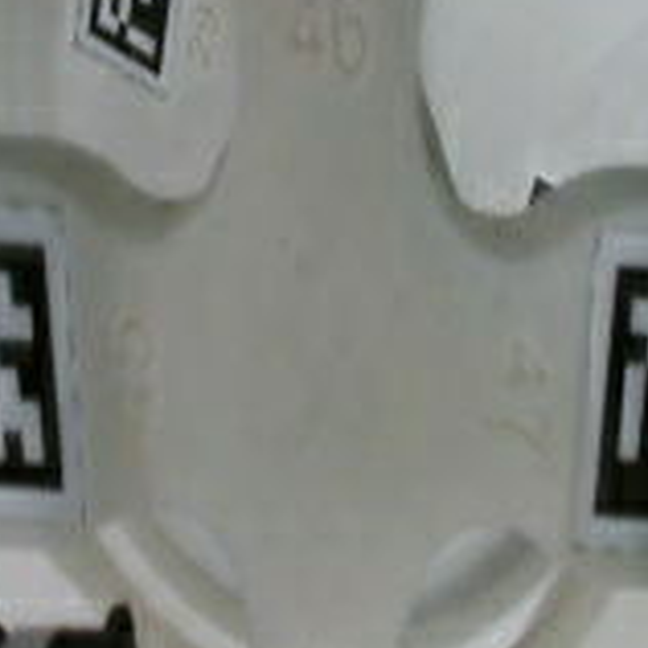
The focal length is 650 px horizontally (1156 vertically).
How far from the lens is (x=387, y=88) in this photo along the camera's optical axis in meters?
0.076

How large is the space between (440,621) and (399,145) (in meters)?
0.150

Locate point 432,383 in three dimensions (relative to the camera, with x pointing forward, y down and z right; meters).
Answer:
(0.083, 0.004, 0.014)

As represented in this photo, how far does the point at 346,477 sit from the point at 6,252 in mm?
46

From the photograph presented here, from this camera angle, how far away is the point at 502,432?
0.084m

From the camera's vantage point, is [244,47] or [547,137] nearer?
[244,47]

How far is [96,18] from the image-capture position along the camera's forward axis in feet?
0.604

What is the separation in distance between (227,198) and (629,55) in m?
0.139

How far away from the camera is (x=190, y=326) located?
8.4 cm

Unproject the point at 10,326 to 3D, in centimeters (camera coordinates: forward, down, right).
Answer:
(8.6, 0.0, -4.0)

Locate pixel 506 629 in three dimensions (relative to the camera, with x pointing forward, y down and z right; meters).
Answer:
(0.198, 0.054, 0.057)

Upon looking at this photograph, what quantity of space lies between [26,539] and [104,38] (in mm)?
113

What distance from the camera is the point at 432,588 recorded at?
211mm

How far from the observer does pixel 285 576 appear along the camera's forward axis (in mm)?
90

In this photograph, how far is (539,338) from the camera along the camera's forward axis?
8.1 cm

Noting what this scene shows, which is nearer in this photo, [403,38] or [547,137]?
[403,38]

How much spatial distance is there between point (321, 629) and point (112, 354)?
0.035 metres

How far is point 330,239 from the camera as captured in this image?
0.263 ft

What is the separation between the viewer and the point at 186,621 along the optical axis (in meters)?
0.207

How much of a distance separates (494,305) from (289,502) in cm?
3.1
